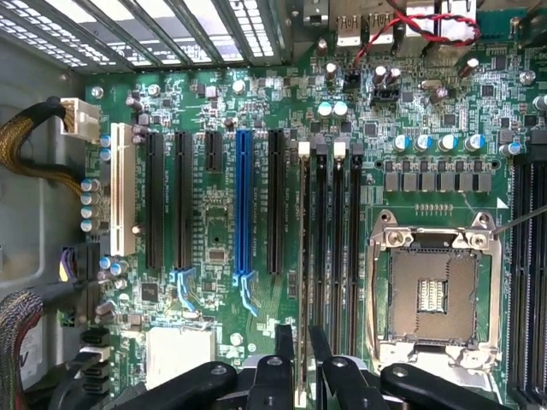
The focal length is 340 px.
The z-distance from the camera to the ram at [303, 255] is 213 mm.
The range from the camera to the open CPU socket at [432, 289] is 203 mm.
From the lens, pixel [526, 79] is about 193 mm away.
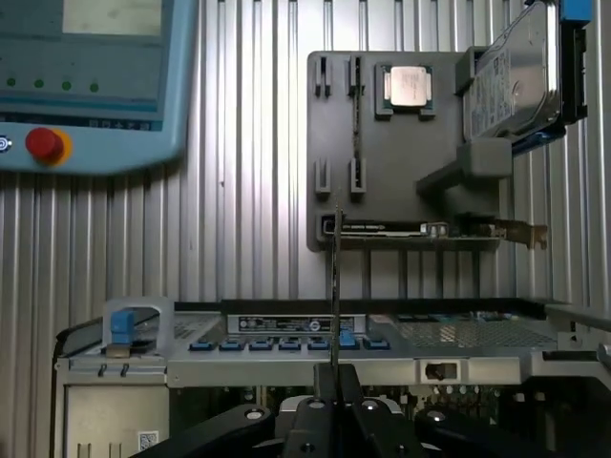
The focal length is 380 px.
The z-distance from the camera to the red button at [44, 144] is 350 mm.
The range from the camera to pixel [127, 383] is 235 mm.
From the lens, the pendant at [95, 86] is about 380 mm away.
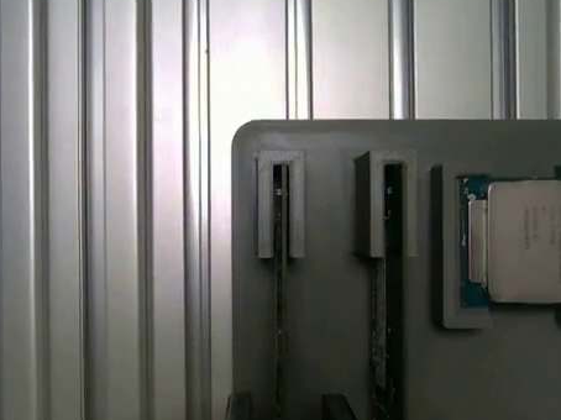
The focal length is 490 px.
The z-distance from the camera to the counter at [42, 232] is 182 mm.
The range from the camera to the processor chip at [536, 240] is 170 mm.
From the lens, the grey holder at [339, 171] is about 181 mm away.
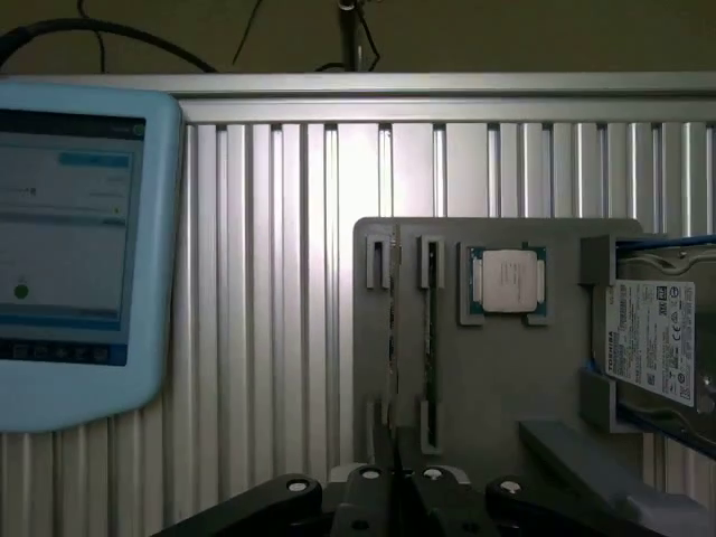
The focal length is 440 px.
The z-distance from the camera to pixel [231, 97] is 325 mm.
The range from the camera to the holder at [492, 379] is 310 mm.
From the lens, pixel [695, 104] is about 323 mm away.
